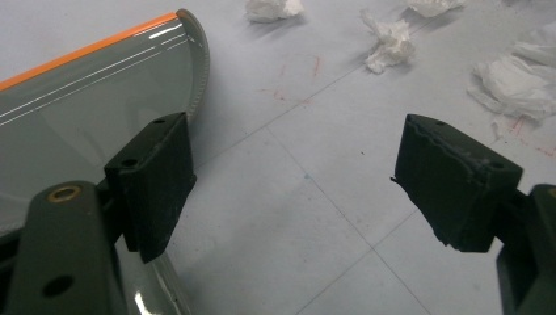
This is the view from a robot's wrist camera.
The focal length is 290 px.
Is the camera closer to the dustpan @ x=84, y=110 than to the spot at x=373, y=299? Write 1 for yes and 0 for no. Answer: 0
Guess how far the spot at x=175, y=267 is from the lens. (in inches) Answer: 5.6
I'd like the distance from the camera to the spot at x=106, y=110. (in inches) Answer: 7.4
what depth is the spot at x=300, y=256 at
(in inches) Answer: 5.5
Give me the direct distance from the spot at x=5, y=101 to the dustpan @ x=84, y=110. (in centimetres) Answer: 5.6
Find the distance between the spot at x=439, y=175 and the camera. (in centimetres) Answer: 8.6
